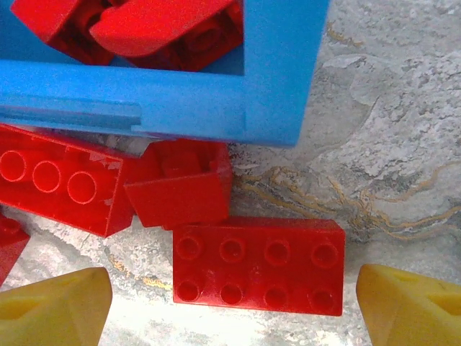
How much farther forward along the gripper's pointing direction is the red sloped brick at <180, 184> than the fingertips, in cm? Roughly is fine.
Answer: Around 1 cm to go.
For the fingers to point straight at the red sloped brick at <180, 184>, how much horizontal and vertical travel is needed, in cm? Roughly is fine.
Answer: I'd say 2 cm to the left and 3 cm up.
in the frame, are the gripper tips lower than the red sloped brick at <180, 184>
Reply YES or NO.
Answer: YES.
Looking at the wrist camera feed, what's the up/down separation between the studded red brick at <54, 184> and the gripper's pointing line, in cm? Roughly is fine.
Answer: Just 2 cm up.
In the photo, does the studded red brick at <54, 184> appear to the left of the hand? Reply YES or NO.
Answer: YES.
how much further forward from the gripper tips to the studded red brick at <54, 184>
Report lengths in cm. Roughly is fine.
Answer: 3 cm more.
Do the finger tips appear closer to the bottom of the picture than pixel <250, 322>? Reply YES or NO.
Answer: NO.
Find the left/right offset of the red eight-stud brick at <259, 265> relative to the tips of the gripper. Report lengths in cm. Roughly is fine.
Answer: Should be 1 cm to the right.
